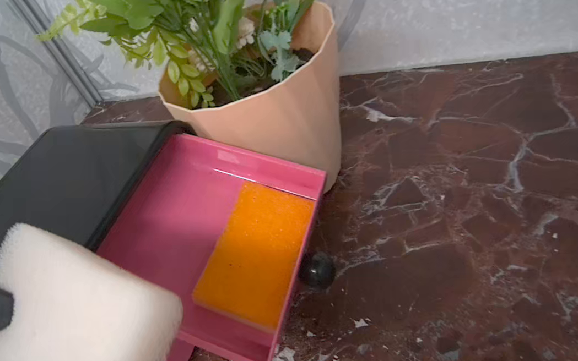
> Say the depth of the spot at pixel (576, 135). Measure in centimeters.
44.4
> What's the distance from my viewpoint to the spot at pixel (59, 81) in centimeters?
83.1
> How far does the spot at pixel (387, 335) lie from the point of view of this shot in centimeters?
35.0
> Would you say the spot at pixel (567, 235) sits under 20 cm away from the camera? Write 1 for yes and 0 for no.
0
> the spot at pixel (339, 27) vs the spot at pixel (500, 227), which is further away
spot at pixel (339, 27)
